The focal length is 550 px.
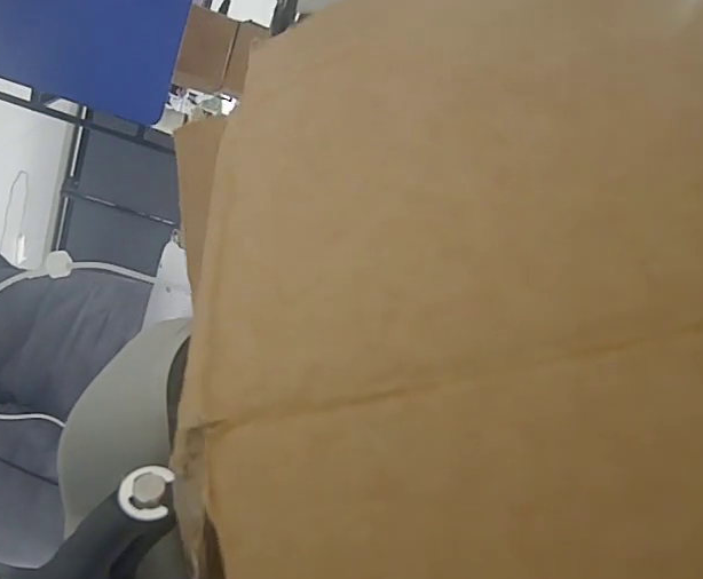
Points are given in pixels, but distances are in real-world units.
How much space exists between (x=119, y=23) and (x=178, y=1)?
6.4cm

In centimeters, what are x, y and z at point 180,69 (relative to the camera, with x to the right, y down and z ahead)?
(-22.0, -28.6, 72.3)

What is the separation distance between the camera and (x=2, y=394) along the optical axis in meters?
0.664

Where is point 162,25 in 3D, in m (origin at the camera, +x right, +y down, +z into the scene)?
(-0.191, -0.270, 0.569)

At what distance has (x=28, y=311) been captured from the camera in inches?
27.10

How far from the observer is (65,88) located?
0.539 m

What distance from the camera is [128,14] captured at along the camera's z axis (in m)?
0.546

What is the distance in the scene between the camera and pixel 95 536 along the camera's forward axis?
69mm

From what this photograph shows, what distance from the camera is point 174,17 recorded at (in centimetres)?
57.5

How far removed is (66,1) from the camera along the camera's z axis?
1.666 ft

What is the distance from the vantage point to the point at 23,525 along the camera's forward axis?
1.951 feet

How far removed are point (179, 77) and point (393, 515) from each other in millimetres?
770

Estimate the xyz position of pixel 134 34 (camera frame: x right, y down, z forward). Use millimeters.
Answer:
(-216, -259, 556)

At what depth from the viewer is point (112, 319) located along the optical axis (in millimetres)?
725
